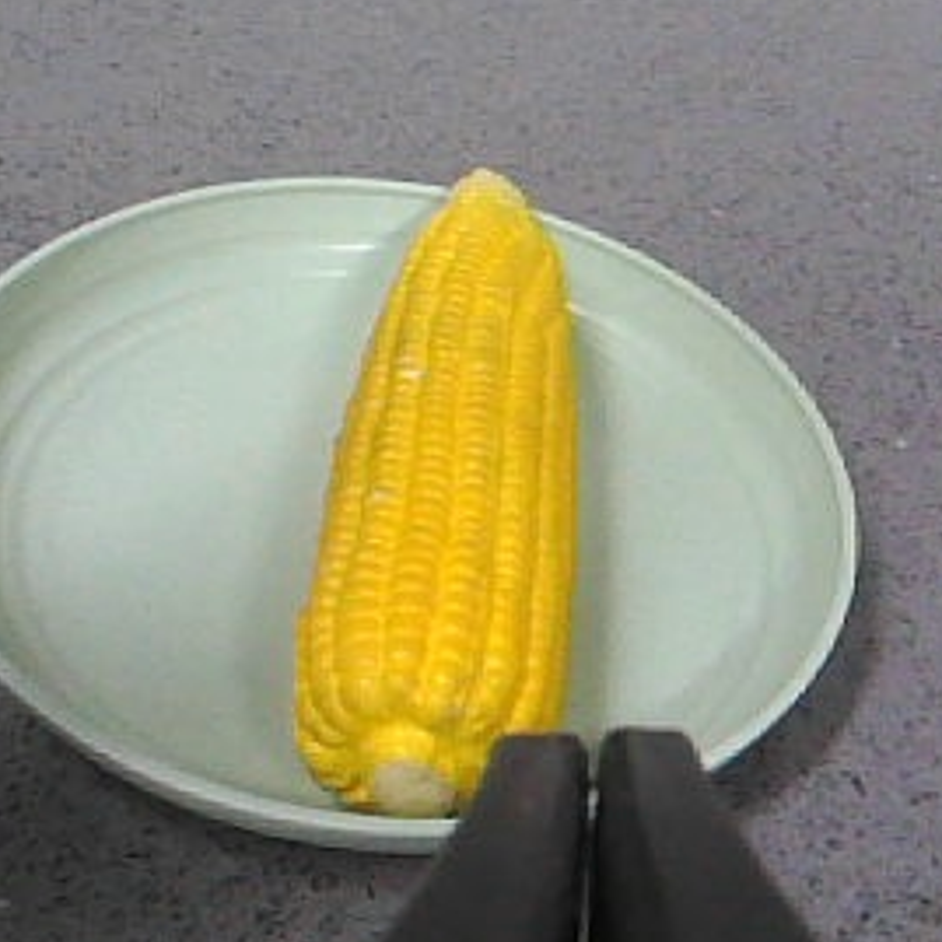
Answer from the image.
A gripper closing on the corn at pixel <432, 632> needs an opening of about 4.7 centimeters.
